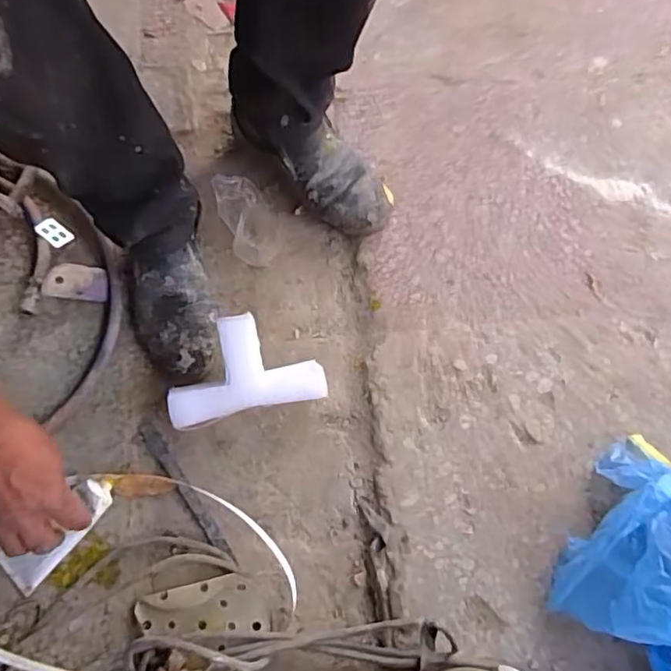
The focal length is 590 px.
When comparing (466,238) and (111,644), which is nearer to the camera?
(111,644)

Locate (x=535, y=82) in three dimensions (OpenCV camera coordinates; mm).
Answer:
(315, -392, 959)

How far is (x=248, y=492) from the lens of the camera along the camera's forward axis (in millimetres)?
687

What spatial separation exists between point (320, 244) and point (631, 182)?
45.9 cm

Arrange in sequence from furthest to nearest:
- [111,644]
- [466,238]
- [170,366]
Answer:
1. [466,238]
2. [170,366]
3. [111,644]

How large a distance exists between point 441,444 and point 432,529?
0.329 feet

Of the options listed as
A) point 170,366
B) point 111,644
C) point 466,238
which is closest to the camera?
point 111,644

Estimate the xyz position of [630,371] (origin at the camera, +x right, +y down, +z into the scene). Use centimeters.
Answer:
(36.9, 4.7, 73.1)

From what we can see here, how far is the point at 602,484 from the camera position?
673mm

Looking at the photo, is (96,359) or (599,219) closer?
(96,359)

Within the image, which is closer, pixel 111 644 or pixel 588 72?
pixel 111 644

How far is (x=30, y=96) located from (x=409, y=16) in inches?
27.25

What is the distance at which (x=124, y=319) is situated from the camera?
0.77 metres

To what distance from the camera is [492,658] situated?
597 millimetres

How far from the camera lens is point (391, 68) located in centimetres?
95.1

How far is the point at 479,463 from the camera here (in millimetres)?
686

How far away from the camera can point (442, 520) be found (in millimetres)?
657

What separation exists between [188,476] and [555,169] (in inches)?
26.22

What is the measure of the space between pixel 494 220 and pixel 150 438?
0.54 meters

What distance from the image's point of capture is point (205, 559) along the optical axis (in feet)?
2.14

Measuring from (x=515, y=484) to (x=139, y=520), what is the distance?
436 millimetres

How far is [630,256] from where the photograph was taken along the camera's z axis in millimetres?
809

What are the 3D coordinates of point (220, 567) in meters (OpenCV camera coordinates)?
(-0.129, 0.263, 0.650)
